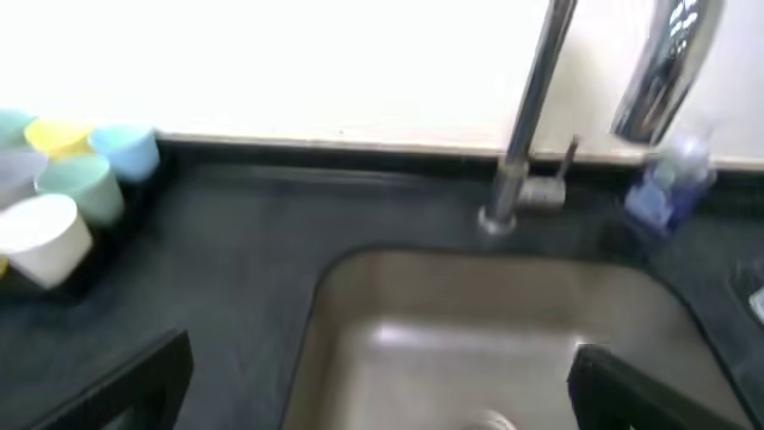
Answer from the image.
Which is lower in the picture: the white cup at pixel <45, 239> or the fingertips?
the fingertips

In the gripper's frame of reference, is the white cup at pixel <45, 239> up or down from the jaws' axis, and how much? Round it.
down by 13 cm

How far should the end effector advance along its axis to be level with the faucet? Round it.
38 cm

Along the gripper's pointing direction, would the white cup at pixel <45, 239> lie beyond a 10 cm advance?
yes

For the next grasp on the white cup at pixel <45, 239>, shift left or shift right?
left

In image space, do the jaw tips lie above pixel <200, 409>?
yes

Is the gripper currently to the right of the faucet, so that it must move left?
no

